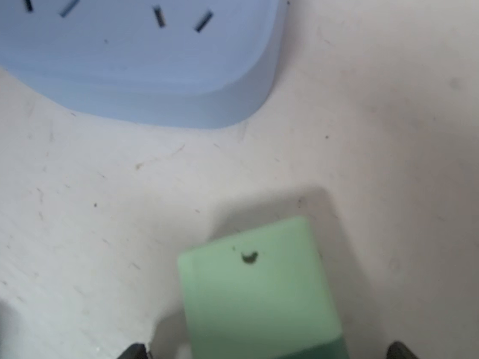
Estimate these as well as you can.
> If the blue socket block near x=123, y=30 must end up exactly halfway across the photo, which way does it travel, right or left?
right
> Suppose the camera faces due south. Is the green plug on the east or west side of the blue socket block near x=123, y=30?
west
